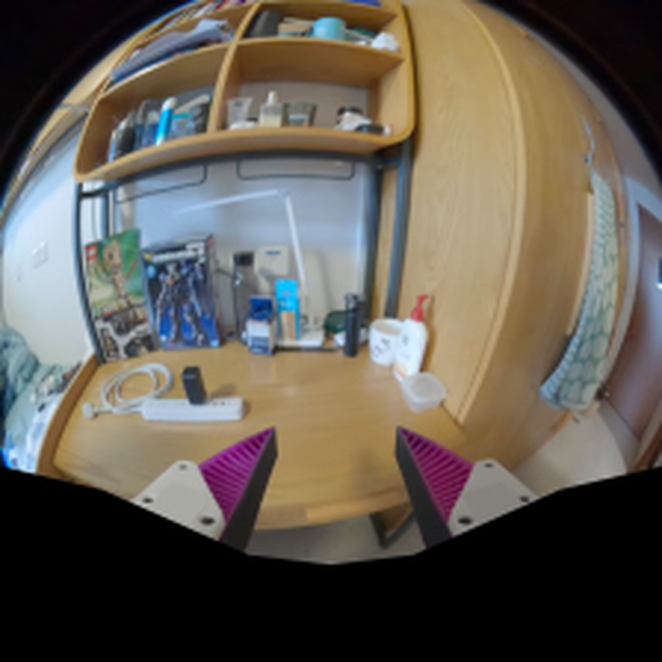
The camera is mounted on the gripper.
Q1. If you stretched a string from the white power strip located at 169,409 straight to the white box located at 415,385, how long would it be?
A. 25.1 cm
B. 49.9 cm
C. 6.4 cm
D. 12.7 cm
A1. B.

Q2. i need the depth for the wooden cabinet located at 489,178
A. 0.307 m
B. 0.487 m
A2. A.

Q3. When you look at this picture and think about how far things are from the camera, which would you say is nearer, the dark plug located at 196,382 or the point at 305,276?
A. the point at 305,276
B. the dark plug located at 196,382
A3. B.

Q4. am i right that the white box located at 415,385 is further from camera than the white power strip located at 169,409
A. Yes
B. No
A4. A.

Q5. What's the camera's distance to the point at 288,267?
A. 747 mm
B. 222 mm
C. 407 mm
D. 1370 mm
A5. A.

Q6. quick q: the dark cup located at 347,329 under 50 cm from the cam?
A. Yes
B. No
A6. B.

